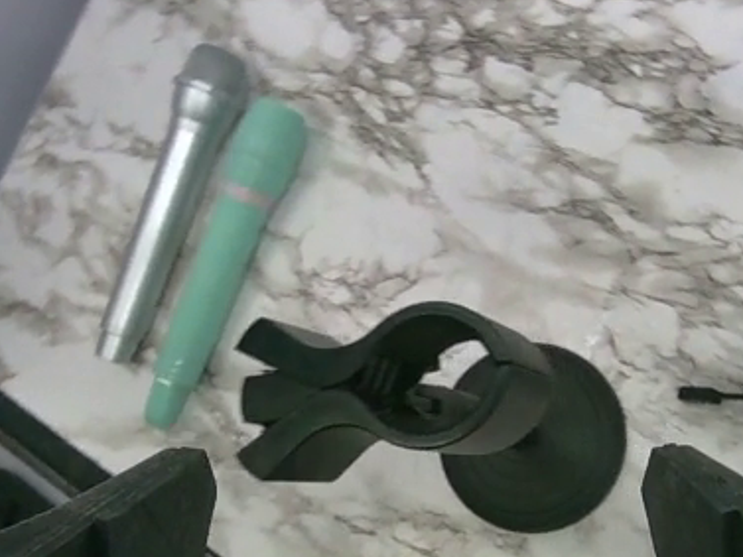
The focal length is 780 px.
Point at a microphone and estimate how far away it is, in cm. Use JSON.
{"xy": [209, 89], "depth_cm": 52.6}
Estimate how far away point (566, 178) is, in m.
0.472
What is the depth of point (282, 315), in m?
0.528
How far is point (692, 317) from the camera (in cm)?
43.5
